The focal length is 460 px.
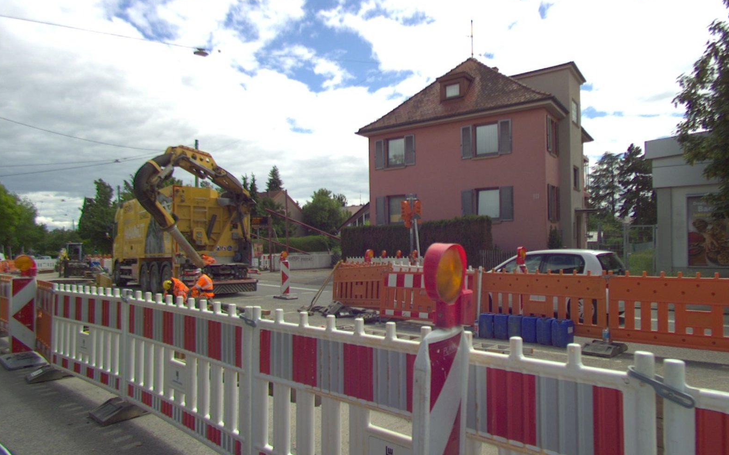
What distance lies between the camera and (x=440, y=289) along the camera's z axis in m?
8.43

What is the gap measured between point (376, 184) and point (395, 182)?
1134 mm

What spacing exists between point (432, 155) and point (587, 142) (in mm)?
10046

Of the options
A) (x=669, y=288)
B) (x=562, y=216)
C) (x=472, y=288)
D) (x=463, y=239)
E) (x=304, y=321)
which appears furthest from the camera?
(x=562, y=216)

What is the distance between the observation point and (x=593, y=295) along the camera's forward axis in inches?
259

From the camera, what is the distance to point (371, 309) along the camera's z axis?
395 inches

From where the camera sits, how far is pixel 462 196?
2120 cm

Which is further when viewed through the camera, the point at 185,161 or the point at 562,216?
the point at 562,216

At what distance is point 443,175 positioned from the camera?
21.9 meters

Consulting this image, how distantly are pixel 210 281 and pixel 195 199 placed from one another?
2.90 meters

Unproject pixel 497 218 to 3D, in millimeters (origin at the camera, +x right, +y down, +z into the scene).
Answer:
(6016, -388, 20627)

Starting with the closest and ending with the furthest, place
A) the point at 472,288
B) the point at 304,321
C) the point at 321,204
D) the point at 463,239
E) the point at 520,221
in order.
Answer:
the point at 472,288 → the point at 304,321 → the point at 463,239 → the point at 520,221 → the point at 321,204

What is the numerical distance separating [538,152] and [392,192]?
7376mm

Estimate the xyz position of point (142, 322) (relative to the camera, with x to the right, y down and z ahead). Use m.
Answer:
(-5.69, 2.37, 12.15)

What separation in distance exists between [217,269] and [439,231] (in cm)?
855

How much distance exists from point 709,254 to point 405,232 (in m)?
11.3

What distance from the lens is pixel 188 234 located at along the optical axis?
1591 centimetres

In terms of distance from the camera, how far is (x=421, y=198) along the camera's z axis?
22518 millimetres

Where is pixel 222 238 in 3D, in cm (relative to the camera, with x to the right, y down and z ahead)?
(-489, 39, 1636)

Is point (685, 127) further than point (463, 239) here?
No

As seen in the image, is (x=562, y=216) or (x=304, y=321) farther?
(x=562, y=216)

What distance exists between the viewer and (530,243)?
63.9 ft

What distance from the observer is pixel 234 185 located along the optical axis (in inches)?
600
